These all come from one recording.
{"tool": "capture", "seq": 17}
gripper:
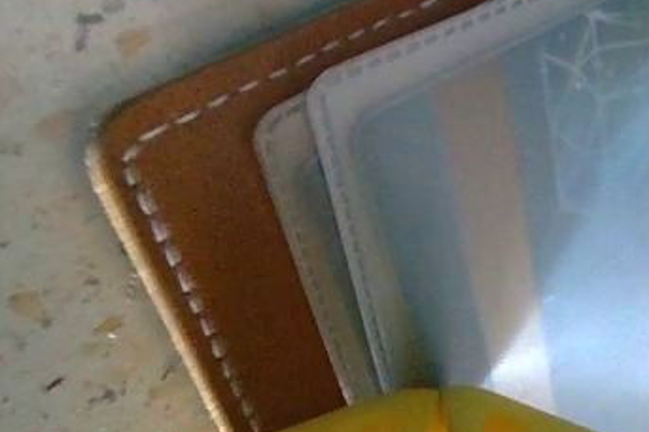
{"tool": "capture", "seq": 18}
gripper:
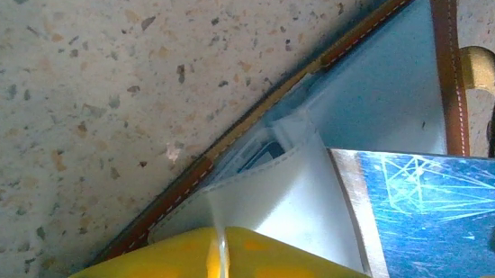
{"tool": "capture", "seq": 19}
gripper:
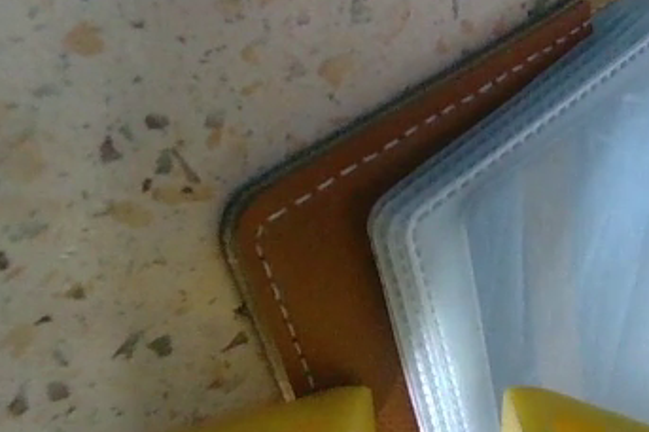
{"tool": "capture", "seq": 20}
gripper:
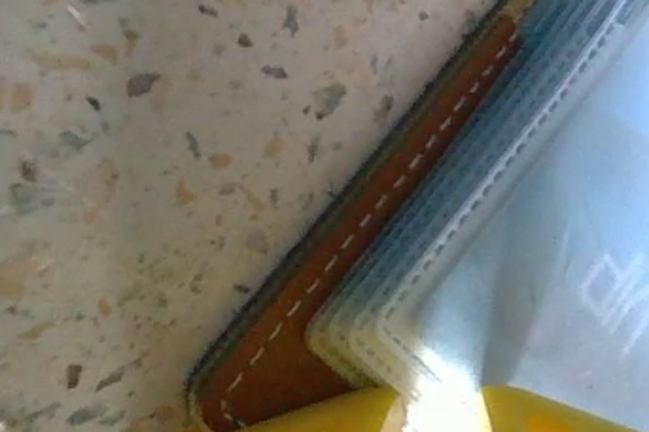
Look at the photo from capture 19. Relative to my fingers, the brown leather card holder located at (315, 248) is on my left.
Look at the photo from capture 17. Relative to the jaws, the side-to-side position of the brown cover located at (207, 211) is 2.1 centimetres to the left.
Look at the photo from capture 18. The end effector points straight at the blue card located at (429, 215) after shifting 5.8 centimetres to the right and 0.6 centimetres up.
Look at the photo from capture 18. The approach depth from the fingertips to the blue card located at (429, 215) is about 0.5 centimetres.
